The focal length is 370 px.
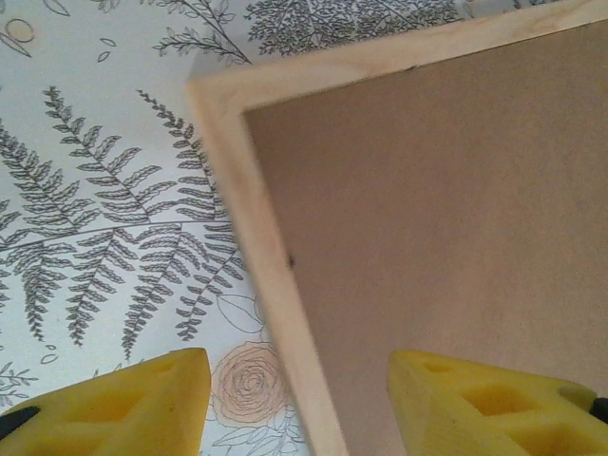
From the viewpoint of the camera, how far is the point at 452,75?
0.616ft

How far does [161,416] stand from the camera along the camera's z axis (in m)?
0.065

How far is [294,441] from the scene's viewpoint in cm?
17.8

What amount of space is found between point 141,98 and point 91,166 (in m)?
0.031

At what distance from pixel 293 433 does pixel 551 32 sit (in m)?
0.259

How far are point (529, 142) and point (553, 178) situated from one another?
31 mm

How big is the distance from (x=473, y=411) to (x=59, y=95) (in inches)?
6.06

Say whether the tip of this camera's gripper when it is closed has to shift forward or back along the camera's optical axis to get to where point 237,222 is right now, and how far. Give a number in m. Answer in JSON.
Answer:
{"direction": "forward", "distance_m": 0.060}

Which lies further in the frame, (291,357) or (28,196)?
(291,357)

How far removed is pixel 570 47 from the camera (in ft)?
0.711

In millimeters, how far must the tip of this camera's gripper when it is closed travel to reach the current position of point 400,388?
22

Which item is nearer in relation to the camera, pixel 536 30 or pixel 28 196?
pixel 28 196

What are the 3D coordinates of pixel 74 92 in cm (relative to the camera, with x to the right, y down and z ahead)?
(-8.2, -4.8, 13.0)

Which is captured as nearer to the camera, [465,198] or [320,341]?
[320,341]

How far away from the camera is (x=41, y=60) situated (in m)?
0.125

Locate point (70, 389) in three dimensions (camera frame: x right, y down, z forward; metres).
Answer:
(-0.045, 0.031, 0.070)

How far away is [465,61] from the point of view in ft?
0.620

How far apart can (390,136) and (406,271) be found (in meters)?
0.068

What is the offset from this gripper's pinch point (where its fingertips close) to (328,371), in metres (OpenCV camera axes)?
(0.008, 0.034, 0.083)

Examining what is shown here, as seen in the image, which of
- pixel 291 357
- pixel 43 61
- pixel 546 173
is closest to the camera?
pixel 43 61

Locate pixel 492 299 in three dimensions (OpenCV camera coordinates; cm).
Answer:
(10.8, 4.2, 21.5)

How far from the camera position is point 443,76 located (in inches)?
7.30

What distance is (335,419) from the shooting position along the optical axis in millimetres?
180

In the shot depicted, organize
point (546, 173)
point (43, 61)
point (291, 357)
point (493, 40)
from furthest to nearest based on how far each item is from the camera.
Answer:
point (546, 173), point (493, 40), point (291, 357), point (43, 61)

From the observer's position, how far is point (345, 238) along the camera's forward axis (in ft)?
0.572

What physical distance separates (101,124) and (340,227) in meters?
0.106

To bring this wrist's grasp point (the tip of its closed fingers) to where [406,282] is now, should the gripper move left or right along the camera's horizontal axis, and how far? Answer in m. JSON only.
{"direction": "right", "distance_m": 0.049}
